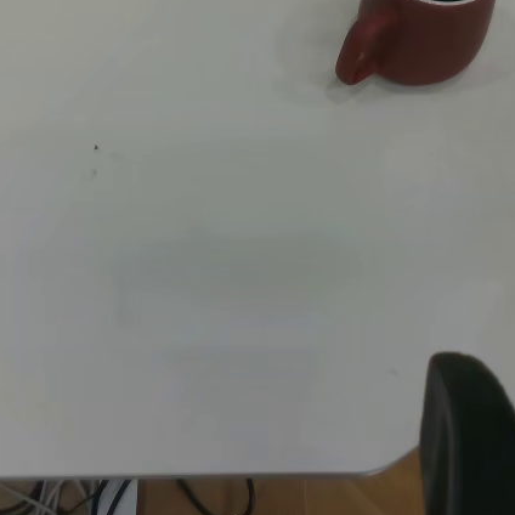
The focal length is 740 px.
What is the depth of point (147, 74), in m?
0.59
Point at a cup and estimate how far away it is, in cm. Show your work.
Position in the image: (430, 13)
Opposite edges: (358, 10), (492, 10)
Span in pixels = 492 - 358 = 134 px
Physical span: about 9.1 cm
Depth = focal length * physical span / span in pixels = 740 * 9.1 / 134 = 50.3 cm
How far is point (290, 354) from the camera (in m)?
0.49
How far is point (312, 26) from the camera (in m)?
0.60
